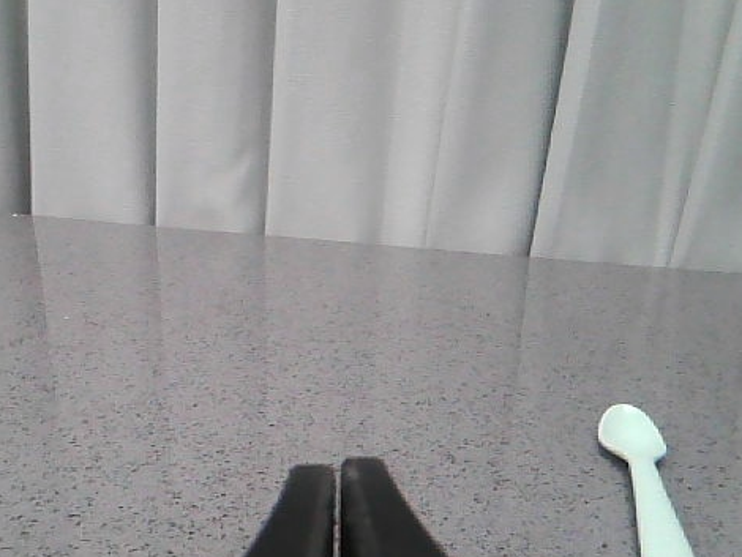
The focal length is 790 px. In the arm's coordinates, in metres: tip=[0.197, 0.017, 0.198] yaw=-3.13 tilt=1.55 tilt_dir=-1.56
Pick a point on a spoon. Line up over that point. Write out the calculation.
Spoon: pixel (651, 507)
Where the gripper would land: below the picture
Gap right in the picture: about 0.144 m
Gap up in the picture: about 0.186 m
Picture right, in the arm's axes = (cos(yaw), sin(yaw)) = (cos(-3.13), sin(-3.13)) = (-1.000, -0.012)
Picture up, in the arm's axes = (-sin(yaw), cos(yaw)) = (0.012, -1.000)
Move = gap right * picture right + gap up * picture up = 0.144 * (-1.000, -0.012) + 0.186 * (0.012, -1.000) = (-0.142, -0.188) m
New position = tip + move = (0.197, 0.017) + (-0.142, -0.188) = (0.055, -0.171) m
Length of the move = sqrt((-0.142)^2 + (-0.188)^2) = 0.236 m
Lined up before the move (within 0.02 m)? 0.236 >= 0.02, so no
